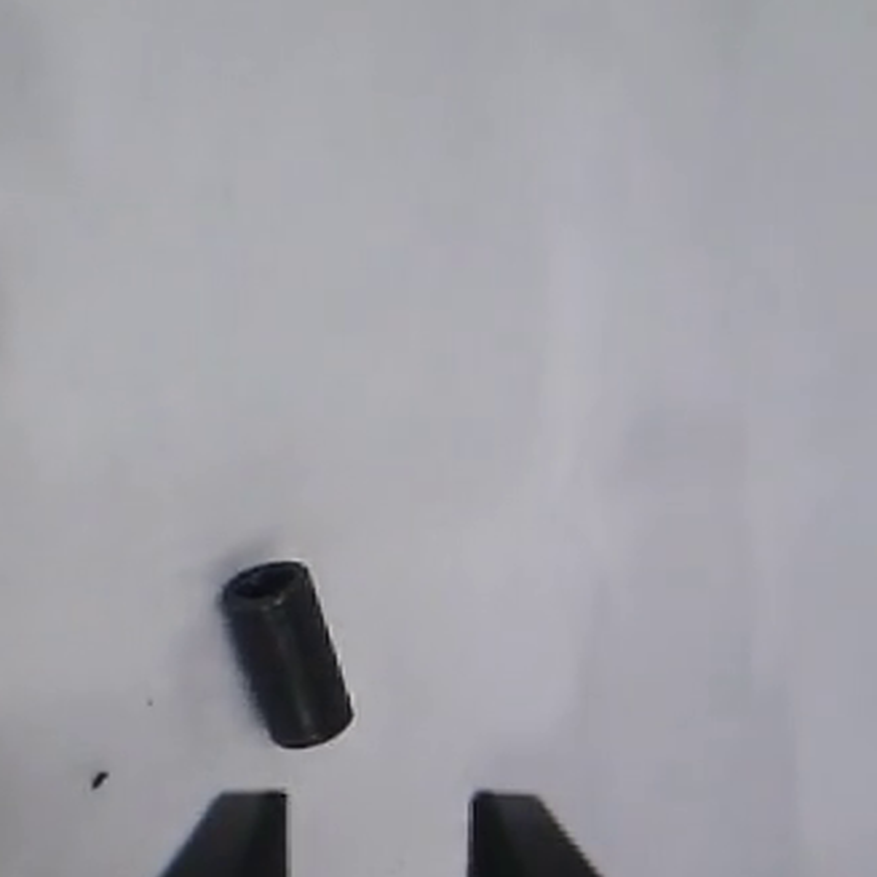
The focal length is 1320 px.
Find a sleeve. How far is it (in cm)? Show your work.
Location: (290, 653)
Opposite edges: (255, 565), (315, 745)
Apparent span = sqrt((315 - 255)^2 + (745 - 565)^2) = 190 px
Actual span: about 3.6 cm
Depth = focal length * actual span / apparent span = 1320 * 3.6 / 190 = 25.0 cm
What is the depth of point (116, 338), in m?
0.22
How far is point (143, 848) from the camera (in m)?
0.23
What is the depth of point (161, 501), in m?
0.23
